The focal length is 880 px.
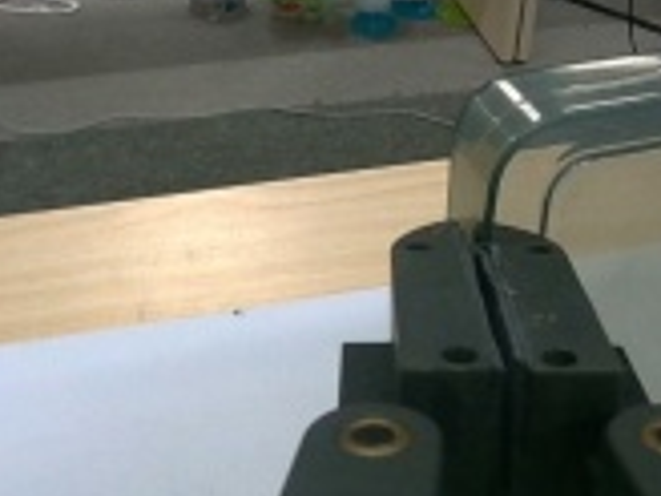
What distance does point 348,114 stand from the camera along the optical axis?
1593mm

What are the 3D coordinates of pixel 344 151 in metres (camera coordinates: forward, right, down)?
(1.510, 0.028, -0.167)

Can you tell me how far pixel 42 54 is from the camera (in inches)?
68.95

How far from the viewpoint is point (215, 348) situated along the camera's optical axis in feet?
0.972

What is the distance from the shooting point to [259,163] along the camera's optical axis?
1.482 m

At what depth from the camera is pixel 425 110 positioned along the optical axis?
1.602 meters

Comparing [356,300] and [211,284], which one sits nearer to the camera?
[356,300]

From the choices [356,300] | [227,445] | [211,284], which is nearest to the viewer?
[227,445]

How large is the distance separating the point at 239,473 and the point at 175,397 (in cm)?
3.7

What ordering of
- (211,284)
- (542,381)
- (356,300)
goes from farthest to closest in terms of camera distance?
(211,284) → (356,300) → (542,381)

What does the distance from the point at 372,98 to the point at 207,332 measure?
1370 mm

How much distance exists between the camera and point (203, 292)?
13.59 inches

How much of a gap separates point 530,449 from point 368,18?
1836 mm

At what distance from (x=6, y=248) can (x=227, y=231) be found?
8.9 cm

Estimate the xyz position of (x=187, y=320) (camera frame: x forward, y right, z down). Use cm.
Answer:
(30.7, -4.8, 2.5)

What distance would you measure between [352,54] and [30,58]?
0.624 metres

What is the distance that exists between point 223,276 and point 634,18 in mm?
1722

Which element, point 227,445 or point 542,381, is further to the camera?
point 227,445

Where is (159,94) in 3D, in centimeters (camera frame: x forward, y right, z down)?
(163.6, -31.1, -28.2)

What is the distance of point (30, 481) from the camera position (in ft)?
0.847

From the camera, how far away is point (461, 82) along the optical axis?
1675mm

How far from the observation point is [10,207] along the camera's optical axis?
139.7 centimetres
